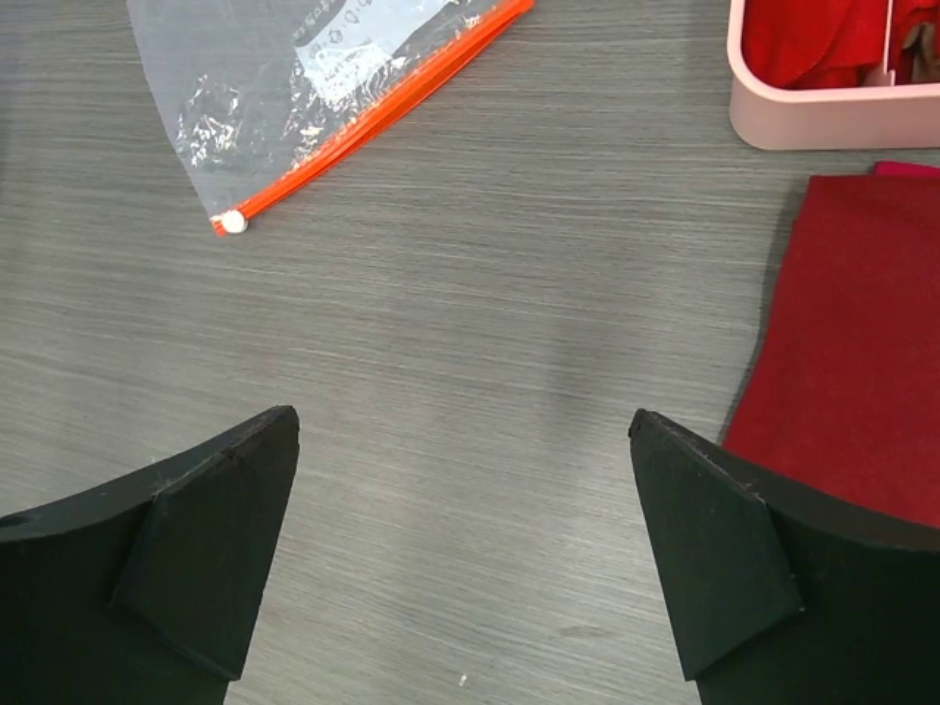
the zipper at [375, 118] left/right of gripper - left
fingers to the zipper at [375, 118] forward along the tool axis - 281 mm
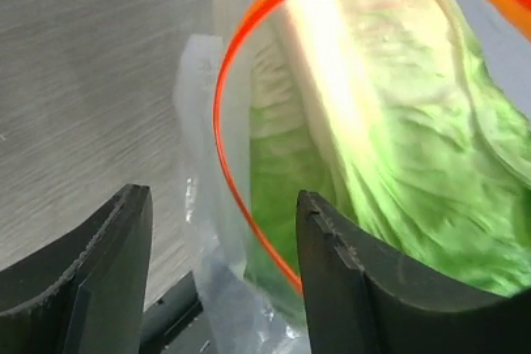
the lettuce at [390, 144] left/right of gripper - right
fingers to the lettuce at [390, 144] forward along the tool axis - 19 mm
